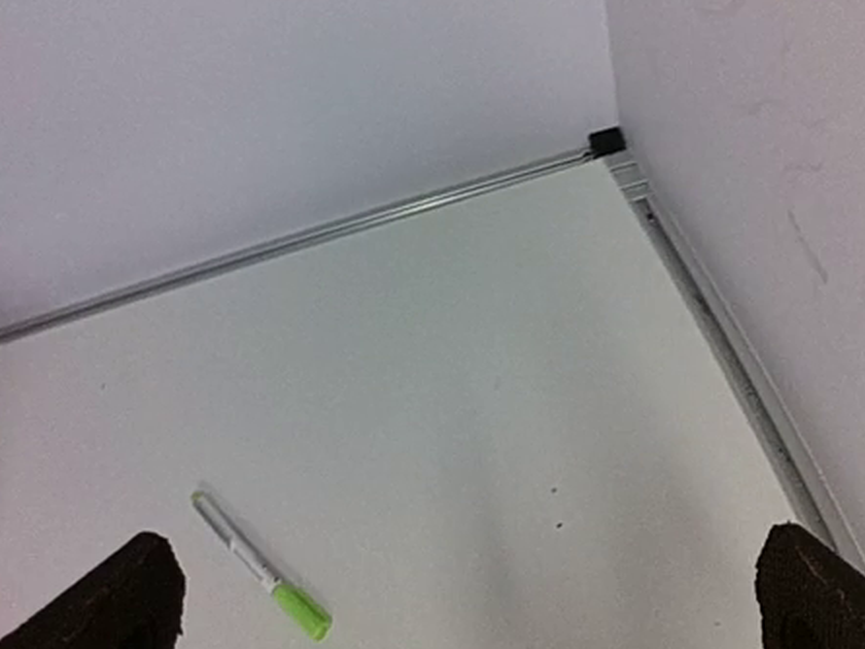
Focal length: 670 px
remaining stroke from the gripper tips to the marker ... 14.8cm
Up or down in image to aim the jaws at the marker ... Down
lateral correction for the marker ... Left by 10.2cm
